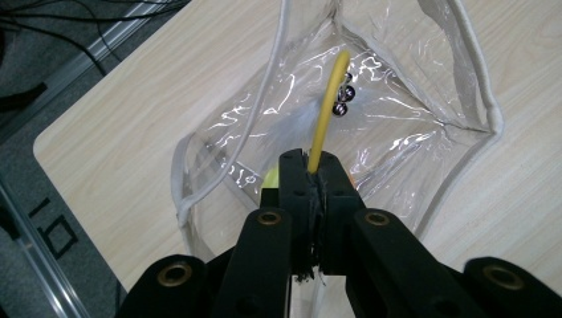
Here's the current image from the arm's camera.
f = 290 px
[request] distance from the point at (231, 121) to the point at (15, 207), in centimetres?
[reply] The real-world distance between the point at (231, 121) and the point at (15, 207) is approximately 122.9 centimetres.
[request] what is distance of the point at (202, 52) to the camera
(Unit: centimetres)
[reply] From where the picture was taken, the point at (202, 52) is about 38.6 centimetres away.
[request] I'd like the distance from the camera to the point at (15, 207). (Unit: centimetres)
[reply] The camera is separated from the point at (15, 207) by 110.1 centimetres.
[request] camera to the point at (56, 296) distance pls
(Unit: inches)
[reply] From where the picture was taken, the point at (56, 296) is about 41.1 inches away.
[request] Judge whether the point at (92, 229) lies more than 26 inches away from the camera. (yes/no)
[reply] no
